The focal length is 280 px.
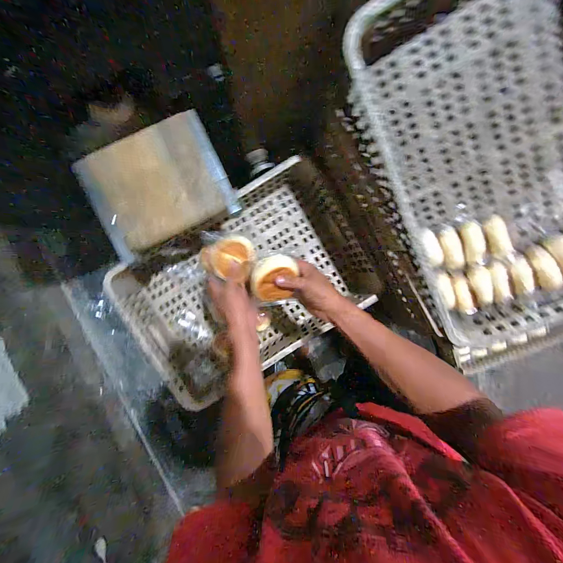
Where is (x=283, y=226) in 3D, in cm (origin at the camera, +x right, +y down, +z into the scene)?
(0.7, -16.3, 83.0)

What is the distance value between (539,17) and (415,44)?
0.198 m

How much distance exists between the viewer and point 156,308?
81.6 centimetres

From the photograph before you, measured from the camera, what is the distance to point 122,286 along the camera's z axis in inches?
28.40

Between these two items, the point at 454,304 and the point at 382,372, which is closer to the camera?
the point at 382,372

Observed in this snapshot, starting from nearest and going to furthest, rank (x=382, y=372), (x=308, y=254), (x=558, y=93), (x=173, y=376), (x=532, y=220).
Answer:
(x=382, y=372)
(x=558, y=93)
(x=532, y=220)
(x=173, y=376)
(x=308, y=254)

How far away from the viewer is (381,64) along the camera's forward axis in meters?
0.518

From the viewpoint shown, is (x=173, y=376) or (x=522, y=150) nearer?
(x=522, y=150)

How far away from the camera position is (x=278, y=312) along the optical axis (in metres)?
0.840

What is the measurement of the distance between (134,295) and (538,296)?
94.2cm

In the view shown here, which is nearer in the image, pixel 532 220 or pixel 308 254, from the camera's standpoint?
pixel 532 220

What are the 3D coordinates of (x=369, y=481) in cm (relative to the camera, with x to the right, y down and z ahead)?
(12.5, 28.7, 39.8)

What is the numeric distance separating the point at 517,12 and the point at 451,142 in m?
0.210

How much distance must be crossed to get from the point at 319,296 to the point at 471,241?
339 mm

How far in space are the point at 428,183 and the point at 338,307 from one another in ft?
1.157

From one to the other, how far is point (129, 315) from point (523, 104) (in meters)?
0.961

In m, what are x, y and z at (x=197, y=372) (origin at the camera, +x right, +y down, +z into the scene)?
(-0.244, 0.262, 0.803)

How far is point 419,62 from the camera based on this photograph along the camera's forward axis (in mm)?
519

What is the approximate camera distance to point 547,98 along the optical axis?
0.518 metres

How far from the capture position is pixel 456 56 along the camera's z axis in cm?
51.0

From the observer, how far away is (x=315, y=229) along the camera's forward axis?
83.1 cm

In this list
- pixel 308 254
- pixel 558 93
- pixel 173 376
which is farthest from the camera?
pixel 308 254

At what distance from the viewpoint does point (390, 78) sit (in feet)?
1.732
